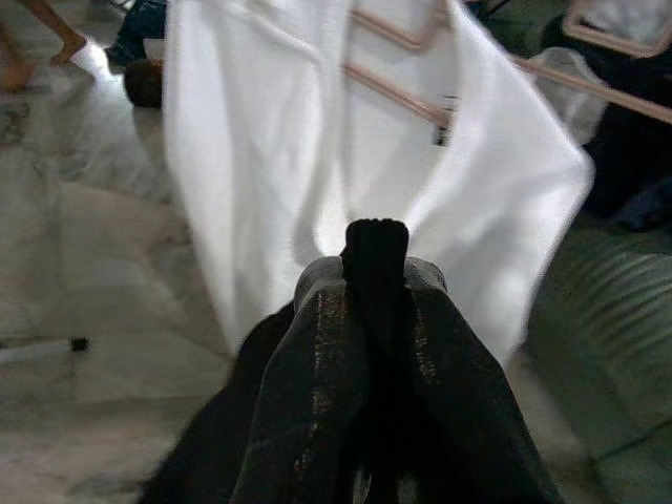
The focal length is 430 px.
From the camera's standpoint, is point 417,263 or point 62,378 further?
point 62,378

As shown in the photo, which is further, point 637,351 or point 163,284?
point 163,284

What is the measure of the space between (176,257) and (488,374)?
3.077 feet

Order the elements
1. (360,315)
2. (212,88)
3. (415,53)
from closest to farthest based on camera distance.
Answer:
(360,315)
(415,53)
(212,88)

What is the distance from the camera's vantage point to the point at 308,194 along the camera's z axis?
1.302 feet

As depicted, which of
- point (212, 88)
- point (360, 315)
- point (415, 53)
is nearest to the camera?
point (360, 315)

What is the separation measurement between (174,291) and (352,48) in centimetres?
70.3

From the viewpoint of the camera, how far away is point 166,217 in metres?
0.970

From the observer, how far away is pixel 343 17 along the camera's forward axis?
12.33 inches

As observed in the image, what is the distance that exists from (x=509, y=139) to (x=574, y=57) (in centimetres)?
25.7

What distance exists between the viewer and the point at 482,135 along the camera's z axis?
1.026 feet

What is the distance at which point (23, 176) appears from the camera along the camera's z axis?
3.160 feet

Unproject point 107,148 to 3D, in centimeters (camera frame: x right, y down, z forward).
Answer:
(-57.9, -25.5, 106.0)

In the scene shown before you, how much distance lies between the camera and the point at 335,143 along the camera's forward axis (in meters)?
0.369

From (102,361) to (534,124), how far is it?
84.6 centimetres

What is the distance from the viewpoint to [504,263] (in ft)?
1.175

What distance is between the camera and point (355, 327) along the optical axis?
65 mm

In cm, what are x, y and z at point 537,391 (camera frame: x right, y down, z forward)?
(40.0, 28.5, 86.5)

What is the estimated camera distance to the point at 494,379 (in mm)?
60

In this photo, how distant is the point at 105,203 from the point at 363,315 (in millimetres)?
1048

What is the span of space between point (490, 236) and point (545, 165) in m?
0.071

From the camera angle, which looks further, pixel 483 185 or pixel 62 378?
pixel 62 378

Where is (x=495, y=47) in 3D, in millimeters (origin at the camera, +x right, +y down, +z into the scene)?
(103, -135, 282)
